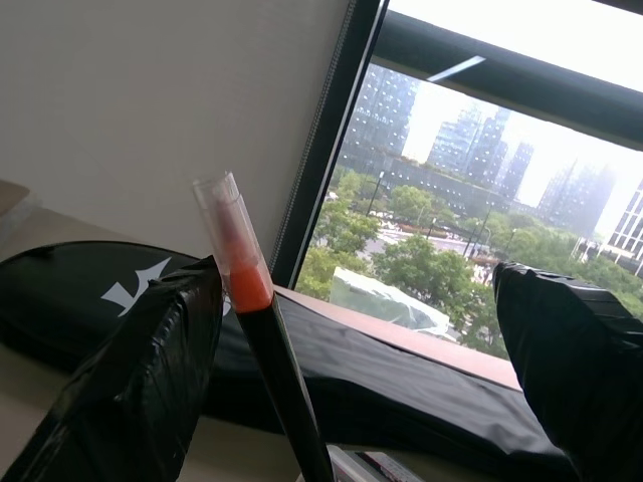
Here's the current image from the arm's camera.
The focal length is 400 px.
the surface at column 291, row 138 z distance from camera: 26.0 in
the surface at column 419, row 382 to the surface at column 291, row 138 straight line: 18.3 in
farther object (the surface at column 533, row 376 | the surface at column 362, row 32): the surface at column 362, row 32
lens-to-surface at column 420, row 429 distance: 11.0 in
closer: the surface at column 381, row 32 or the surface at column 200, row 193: the surface at column 200, row 193
